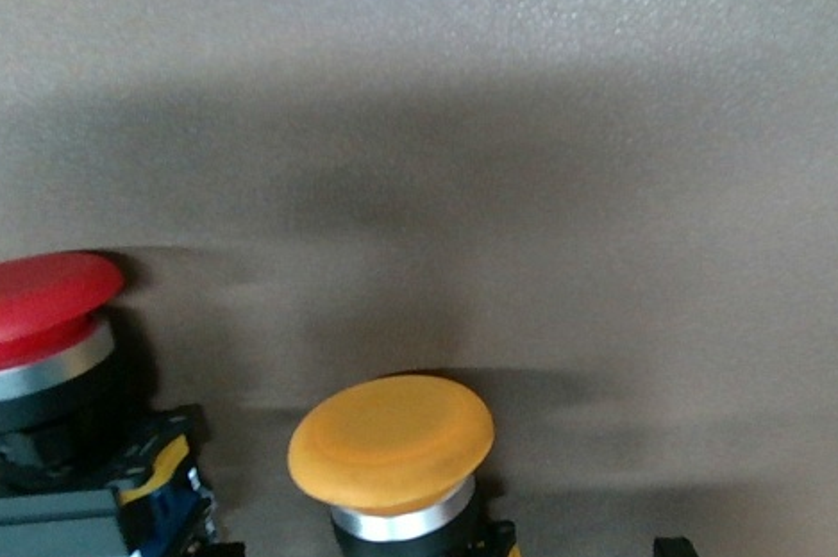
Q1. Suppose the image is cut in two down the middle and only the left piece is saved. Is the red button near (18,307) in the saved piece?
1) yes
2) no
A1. 1)

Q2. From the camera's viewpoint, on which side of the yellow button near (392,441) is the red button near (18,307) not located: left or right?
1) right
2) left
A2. 1)

